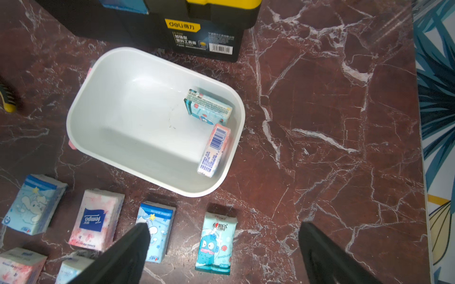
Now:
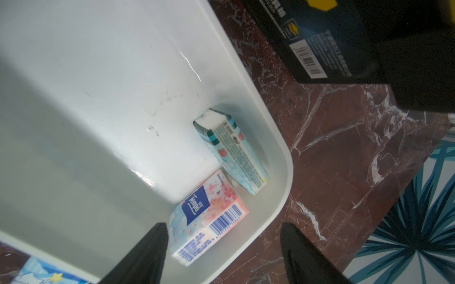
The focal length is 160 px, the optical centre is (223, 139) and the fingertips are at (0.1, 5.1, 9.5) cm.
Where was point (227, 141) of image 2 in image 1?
[195, 99]
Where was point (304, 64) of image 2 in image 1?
[222, 51]
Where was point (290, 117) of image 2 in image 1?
[245, 81]
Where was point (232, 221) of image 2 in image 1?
[222, 138]
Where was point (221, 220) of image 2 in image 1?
[215, 140]
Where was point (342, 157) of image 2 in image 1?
[307, 81]
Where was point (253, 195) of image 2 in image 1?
[226, 119]
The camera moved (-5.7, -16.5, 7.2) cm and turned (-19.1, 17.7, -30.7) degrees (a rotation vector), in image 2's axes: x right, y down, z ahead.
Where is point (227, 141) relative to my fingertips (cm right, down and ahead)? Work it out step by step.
Same point in image 1: (195, 99)
Lens distortion: small
Without the rotation = (195, 99) rotated by (19.1, -17.7, 30.7) degrees = (181, 2)
Disparity in y = 2 - 141 = -139 px
Pixels from centre = 2 - 139 = -137 px
Depth = (focal length * move down - pixels from centre * move ahead) / disparity = (160 * (-16.5) - (-137) * 7.2) / (-139) = (-2640 - (-986.4)) / (-139) = -1653.6 / (-139) = 11.9 cm
Right of the camera = (x - centre x) * depth / focal length = (227 - 223) * 11.9 / 160 = 0.3 cm
Down from the camera = (y - centre y) * depth / focal length = (141 - 139) * 11.9 / 160 = 0.1 cm
From the fingertips = (right, down, depth) - fingertips = (0.3, 0.1, 11.9) - (0.1, 5.1, 9.5) = (0.2, -5.0, 2.4) cm
Between the fingers? no
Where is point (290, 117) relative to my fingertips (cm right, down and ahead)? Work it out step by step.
Same point in image 1: (245, 81)
Lens distortion: small
Without the rotation = (245, 81) rotated by (19.1, -17.7, 30.7) degrees = (243, 25)
Disparity in y = 25 - 117 = -92 px
Pixels from centre = 25 - 139 = -114 px
Depth = (focal length * move down - pixels from centre * move ahead) / disparity = (160 * (-16.5) - (-114) * 7.2) / (-92) = (-2640 - (-820.8)) / (-92) = -1819.2 / (-92) = 19.8 cm
Right of the camera = (x - centre x) * depth / focal length = (290 - 223) * 19.8 / 160 = 8.3 cm
Down from the camera = (y - centre y) * depth / focal length = (117 - 139) * 19.8 / 160 = -2.7 cm
From the fingertips = (right, down, depth) - fingertips = (8.3, -2.7, 19.8) - (0.1, 5.1, 9.5) = (8.2, -7.8, 10.3) cm
Between the fingers? no
